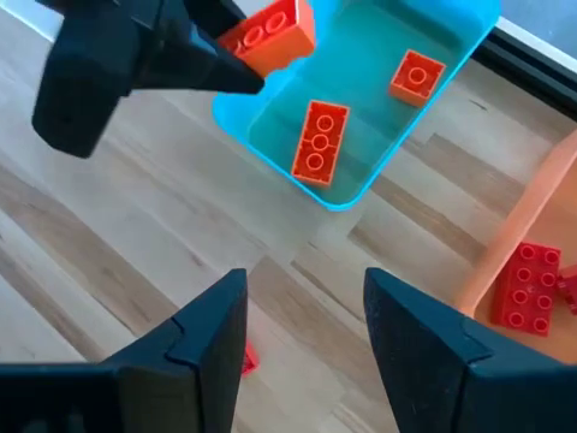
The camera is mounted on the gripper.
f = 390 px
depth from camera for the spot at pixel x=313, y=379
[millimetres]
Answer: Approx. 312 millimetres
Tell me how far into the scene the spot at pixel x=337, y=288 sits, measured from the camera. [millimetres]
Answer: Approx. 320 millimetres
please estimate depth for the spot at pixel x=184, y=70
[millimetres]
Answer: Approx. 209 millimetres
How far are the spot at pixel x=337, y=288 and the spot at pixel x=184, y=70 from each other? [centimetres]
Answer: Approx. 20.1 centimetres
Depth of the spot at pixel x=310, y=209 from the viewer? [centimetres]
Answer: Approx. 33.0 centimetres
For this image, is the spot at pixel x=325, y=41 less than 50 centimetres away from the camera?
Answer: Yep
